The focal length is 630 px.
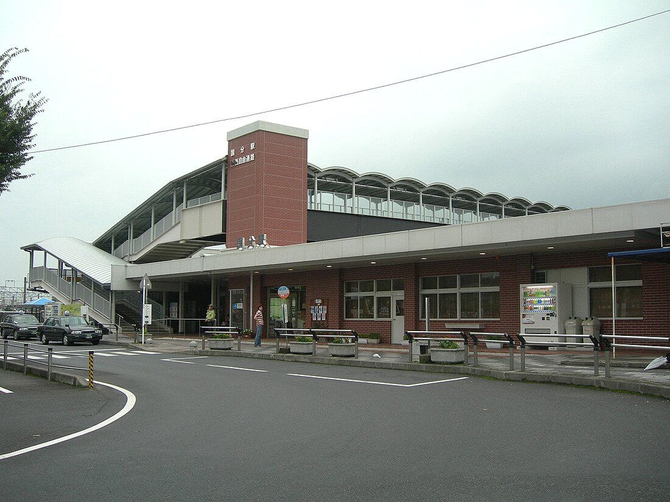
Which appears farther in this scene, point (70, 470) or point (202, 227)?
point (202, 227)

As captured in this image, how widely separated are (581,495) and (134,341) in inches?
1188

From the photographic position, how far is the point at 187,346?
29797 millimetres

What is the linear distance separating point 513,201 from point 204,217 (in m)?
28.8

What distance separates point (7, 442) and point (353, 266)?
20788 mm

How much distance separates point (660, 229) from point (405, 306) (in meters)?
11.7

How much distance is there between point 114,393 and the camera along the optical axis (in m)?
13.6

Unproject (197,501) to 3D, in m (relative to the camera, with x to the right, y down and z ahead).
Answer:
(-1.21, 2.22, 5.56)

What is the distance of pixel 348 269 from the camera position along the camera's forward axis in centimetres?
2941

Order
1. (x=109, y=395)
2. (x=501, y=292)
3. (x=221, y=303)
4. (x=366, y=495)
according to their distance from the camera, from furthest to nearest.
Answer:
1. (x=221, y=303)
2. (x=501, y=292)
3. (x=109, y=395)
4. (x=366, y=495)

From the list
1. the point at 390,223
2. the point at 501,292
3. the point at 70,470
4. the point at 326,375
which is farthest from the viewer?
the point at 390,223

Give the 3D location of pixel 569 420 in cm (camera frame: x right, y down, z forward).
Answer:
(347, 251, 933)

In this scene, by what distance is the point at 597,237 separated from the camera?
1814 cm

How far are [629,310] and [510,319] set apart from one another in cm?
400

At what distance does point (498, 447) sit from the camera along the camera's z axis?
298 inches

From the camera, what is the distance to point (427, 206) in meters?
51.9

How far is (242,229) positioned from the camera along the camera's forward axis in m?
40.6

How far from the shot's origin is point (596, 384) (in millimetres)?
12844

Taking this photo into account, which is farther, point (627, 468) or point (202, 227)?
point (202, 227)

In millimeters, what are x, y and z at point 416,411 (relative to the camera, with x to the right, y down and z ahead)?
(1363, 2665, 10461)

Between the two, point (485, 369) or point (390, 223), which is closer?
point (485, 369)

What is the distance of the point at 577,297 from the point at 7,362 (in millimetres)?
18493

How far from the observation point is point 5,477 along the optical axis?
6535 mm
